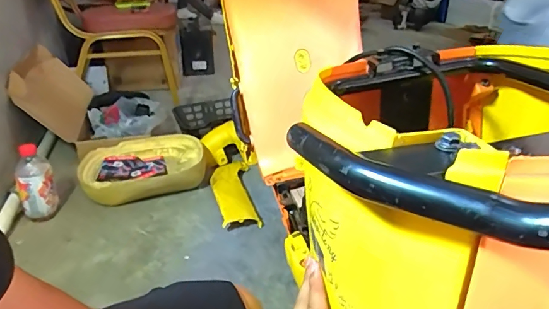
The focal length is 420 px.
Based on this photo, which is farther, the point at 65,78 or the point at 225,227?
the point at 65,78

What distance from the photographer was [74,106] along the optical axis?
1.577 metres

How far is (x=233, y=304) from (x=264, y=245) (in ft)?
1.678

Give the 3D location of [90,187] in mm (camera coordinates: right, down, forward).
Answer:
(-525, 95, 1184)

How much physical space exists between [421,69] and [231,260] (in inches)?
28.48

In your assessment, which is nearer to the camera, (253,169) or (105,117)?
(253,169)

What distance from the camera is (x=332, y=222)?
31.6 cm

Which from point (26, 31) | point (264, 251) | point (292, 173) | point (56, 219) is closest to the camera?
point (292, 173)

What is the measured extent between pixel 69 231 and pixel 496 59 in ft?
3.595

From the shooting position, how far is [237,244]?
1081mm

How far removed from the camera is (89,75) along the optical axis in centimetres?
202.8

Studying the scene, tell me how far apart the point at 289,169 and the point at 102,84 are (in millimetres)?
1506

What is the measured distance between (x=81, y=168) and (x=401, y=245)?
1.281 m

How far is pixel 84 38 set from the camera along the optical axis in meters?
1.602

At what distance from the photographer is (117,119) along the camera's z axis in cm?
157.4

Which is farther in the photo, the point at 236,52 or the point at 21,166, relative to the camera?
the point at 21,166

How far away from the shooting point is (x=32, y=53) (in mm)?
1527

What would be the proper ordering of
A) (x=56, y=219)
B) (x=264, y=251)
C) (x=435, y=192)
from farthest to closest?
(x=56, y=219)
(x=264, y=251)
(x=435, y=192)

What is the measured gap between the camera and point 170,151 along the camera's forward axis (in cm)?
139.1

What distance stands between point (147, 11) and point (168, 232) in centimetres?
97.5

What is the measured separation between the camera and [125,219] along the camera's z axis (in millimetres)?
1157

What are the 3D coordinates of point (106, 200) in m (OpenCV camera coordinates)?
(-0.484, 0.134, 1.200)

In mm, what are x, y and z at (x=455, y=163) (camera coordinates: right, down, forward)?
(89, 4, 203)
